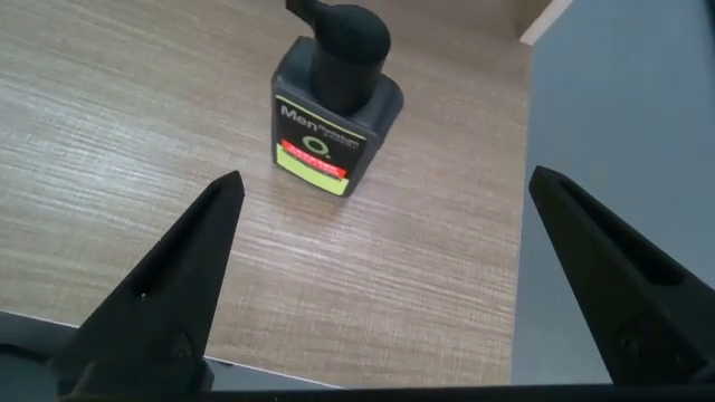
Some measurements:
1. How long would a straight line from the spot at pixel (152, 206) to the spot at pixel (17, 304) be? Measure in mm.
87
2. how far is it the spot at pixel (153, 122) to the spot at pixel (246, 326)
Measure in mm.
152
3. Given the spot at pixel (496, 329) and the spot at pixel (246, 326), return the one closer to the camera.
spot at pixel (246, 326)
